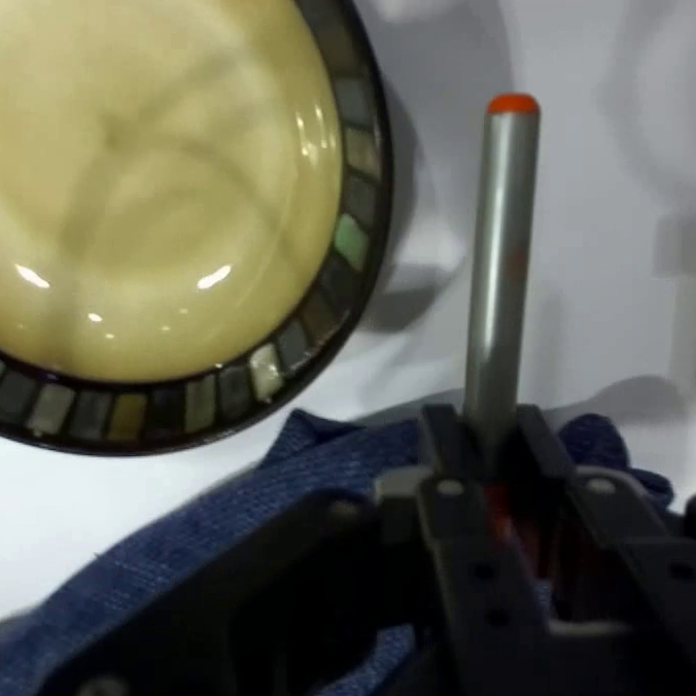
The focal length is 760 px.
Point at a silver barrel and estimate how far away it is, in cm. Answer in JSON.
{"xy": [500, 256], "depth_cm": 14.4}
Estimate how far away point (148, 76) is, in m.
0.253
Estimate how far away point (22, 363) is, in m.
0.271
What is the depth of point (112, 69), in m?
0.252
